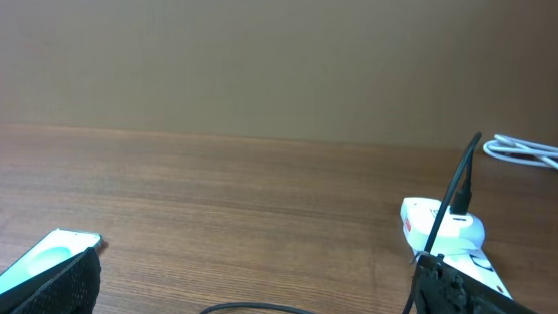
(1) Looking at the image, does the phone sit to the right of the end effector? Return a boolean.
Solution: false
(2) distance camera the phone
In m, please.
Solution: 0.360m
